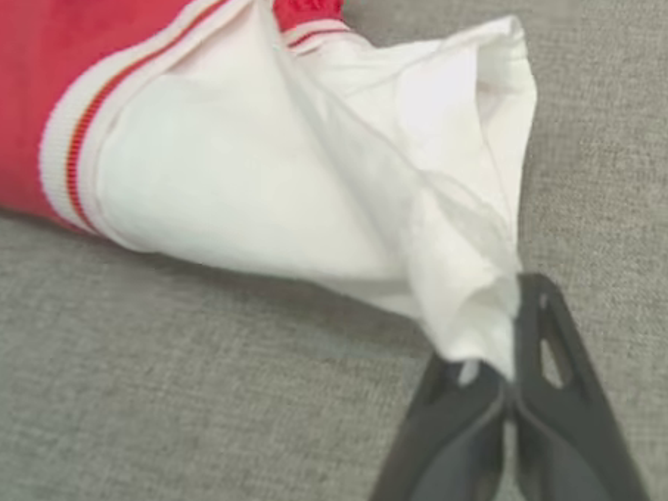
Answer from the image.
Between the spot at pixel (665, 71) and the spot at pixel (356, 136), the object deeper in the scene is the spot at pixel (665, 71).
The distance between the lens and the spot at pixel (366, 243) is 0.131 m.
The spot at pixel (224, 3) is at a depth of 0.178 m.
